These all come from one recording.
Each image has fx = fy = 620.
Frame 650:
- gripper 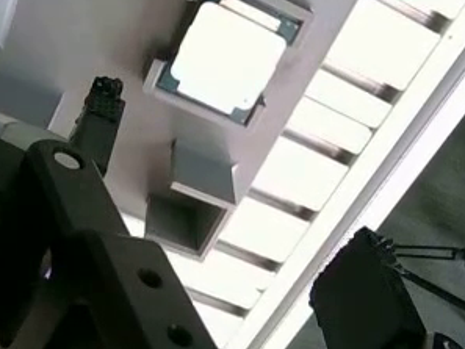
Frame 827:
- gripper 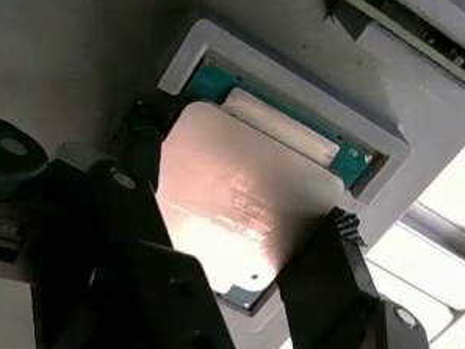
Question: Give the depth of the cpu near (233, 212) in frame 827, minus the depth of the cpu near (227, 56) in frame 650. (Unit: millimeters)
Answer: -139 millimeters.

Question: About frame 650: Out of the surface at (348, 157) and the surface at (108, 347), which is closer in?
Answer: The surface at (108, 347).

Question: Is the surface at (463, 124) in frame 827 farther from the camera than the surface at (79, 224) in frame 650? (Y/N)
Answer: Y.

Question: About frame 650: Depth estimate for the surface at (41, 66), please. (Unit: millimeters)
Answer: Around 297 millimeters.

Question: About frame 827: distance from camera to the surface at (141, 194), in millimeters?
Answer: Around 110 millimeters.

